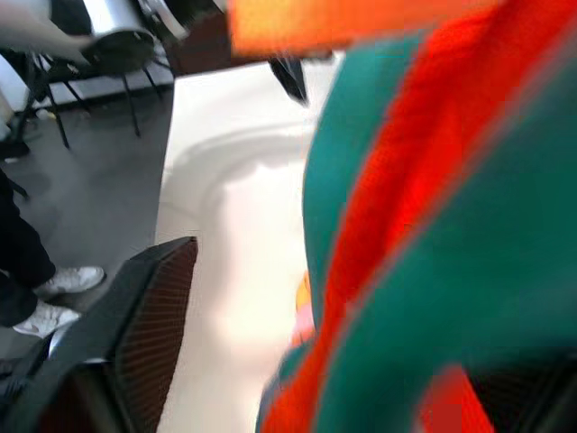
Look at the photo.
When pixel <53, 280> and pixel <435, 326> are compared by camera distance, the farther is pixel <53, 280>.
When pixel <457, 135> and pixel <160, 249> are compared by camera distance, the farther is pixel <160, 249>.
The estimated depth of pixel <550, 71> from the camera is 2.0 inches.
